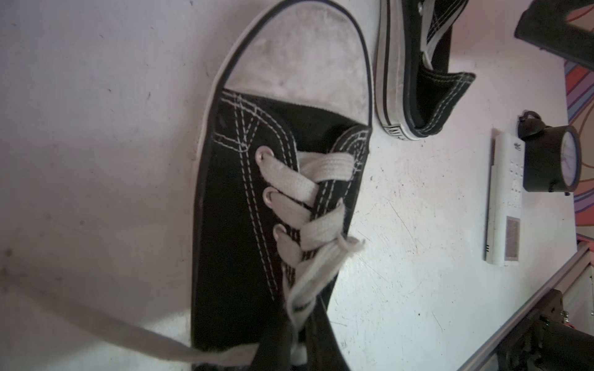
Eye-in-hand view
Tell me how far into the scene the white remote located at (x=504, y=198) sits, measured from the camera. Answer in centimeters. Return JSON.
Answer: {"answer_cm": 24.9}
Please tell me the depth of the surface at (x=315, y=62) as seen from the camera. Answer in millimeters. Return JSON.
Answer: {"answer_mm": 102}
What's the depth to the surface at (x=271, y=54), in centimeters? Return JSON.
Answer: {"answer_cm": 9.2}
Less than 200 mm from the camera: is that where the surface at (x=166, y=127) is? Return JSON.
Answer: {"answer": true}
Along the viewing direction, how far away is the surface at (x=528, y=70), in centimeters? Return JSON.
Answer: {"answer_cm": 31.6}
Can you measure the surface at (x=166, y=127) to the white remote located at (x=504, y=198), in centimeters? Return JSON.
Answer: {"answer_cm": 35.1}
